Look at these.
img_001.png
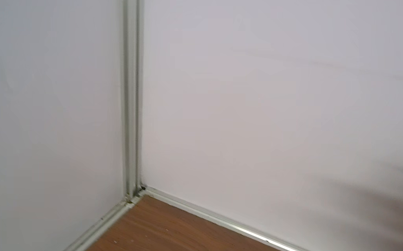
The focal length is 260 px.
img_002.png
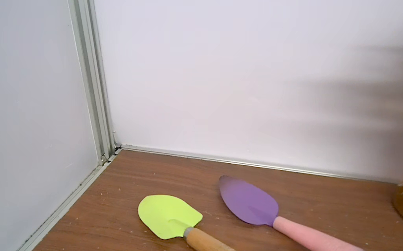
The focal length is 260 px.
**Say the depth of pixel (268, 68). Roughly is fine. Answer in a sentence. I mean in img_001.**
Pixel (268, 68) appears at a camera distance of 44 cm.

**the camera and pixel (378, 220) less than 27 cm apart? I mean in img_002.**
no

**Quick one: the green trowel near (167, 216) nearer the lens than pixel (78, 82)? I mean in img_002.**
yes

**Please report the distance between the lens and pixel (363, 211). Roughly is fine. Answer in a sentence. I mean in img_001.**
Measured from the camera, pixel (363, 211) is 45 cm away.

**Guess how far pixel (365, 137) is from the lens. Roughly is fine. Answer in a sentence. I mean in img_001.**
Seen from the camera, pixel (365, 137) lies at a depth of 42 cm.

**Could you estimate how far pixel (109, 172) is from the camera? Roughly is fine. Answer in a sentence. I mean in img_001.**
From where the picture was taken, pixel (109, 172) is about 50 cm away.

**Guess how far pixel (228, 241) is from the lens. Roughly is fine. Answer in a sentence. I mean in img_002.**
Pixel (228, 241) is at a depth of 33 cm.

